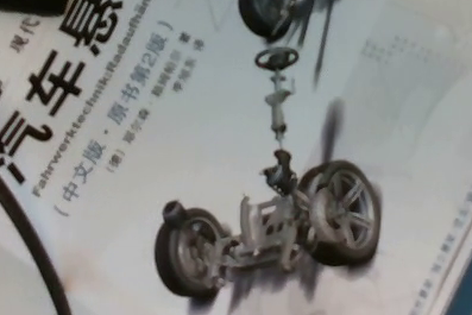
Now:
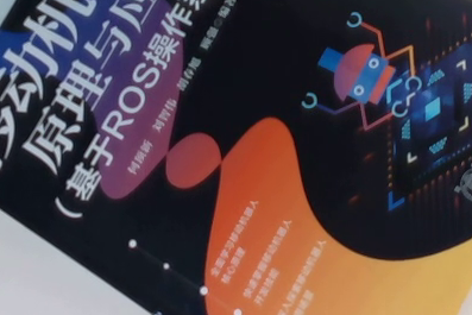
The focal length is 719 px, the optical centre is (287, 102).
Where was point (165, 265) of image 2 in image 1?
out of view
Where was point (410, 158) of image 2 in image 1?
out of view
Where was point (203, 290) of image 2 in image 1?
out of view
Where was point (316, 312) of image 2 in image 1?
out of view
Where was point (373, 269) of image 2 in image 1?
out of view
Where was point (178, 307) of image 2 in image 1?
out of view
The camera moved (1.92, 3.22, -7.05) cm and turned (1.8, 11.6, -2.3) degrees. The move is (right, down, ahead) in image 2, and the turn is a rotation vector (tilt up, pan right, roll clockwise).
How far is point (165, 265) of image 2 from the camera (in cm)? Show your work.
Same point in image 1: out of view, so can't triangulate
Depth ≈ 29.1 cm
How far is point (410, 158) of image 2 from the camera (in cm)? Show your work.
Same point in image 1: out of view, so can't triangulate
Depth ≈ 27.6 cm
